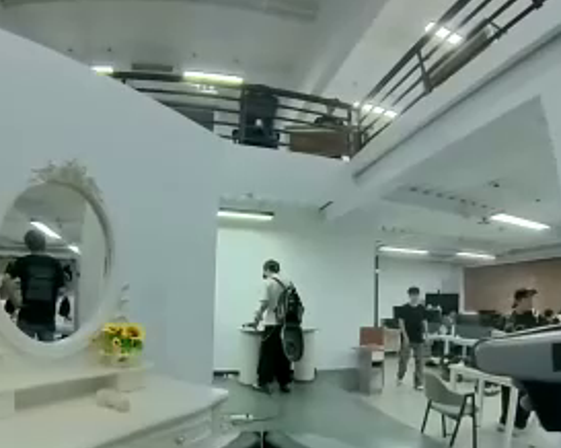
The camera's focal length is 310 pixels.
**Along the viewing direction, how far away is point (348, 292)? Report lengths in meters. Round it. Leave out the unit.**
4.8

**Point (81, 169) is how far from the camera? Report lengths in meters. Round it. Leave out the unit.**
1.0

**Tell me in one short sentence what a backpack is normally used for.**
It is used for carrying belongings on a person's back.

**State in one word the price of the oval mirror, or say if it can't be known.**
Unknown

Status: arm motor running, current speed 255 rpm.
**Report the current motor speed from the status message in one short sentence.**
The current motor speed is 255 rpm.

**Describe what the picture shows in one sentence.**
A bright indoor workspace with white walls and an upper level with a dark railing, where several people stand around among desks and chairs, with an oval mirror and a white dressing table on the left.

**Where along the depth axis is the dressing counter @ (66, 432), counting from the camera? Report lengths in meters. Round it. Leave out the unit.**
0.6

